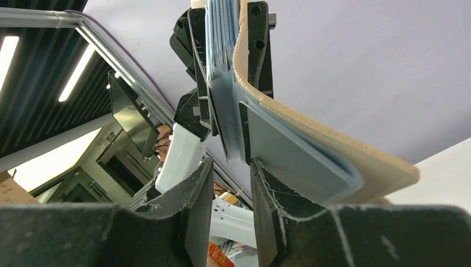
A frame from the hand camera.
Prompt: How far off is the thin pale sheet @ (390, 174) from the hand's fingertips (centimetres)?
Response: approximately 8 cm

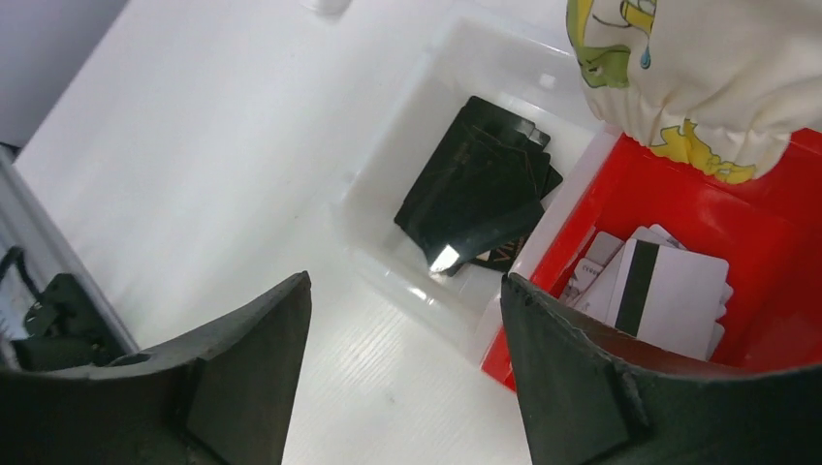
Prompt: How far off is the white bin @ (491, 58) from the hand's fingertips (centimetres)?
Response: approximately 19 cm

